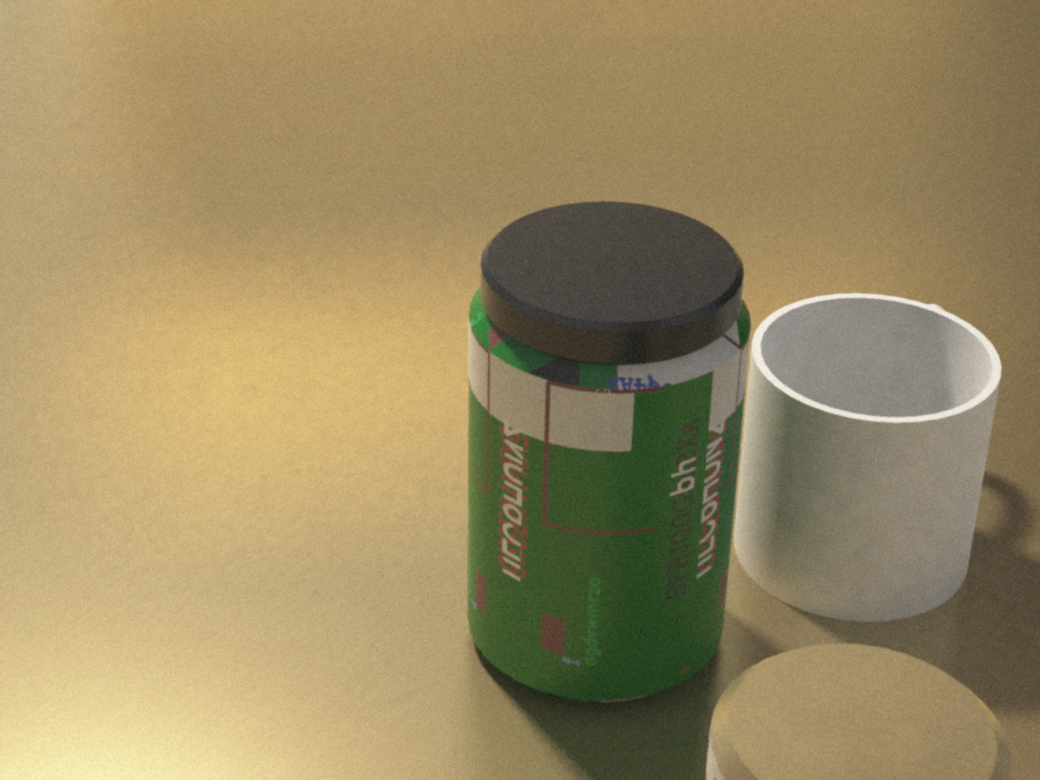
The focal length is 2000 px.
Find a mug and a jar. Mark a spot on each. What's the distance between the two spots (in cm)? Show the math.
Mug: pixel (861, 477), depth ≈ 67.2 cm
Jar: pixel (603, 447), depth ≈ 60.4 cm
Difference across the image ≈ 9.1 cm
Depth difference = 67.2 − 60.4 = 6.8 cm
Total distance = √(difference across the image² + depth difference²) = √(9.1² + 6.8²) = 11.4 cm
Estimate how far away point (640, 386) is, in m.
0.593
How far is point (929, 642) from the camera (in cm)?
69.5
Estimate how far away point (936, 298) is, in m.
0.900
